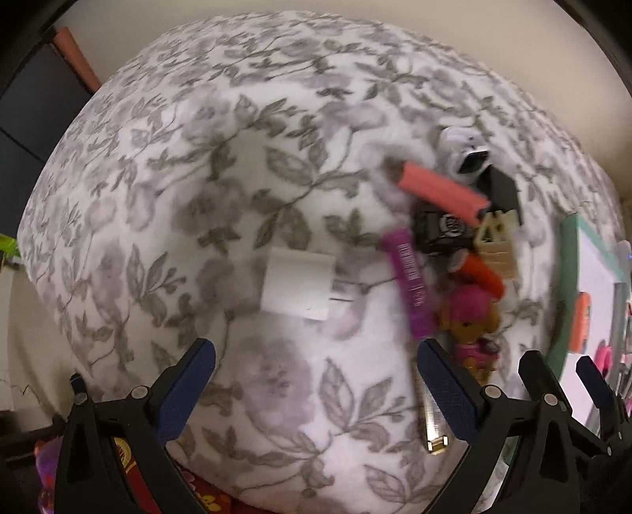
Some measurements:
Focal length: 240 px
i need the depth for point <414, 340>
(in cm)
16.3 cm.
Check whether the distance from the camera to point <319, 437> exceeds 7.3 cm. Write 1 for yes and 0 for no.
1
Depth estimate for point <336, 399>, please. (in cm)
15.6 cm.
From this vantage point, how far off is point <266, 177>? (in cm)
18.9 cm.
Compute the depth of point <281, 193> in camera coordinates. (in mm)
186 mm.
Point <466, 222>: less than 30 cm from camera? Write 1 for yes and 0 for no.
1
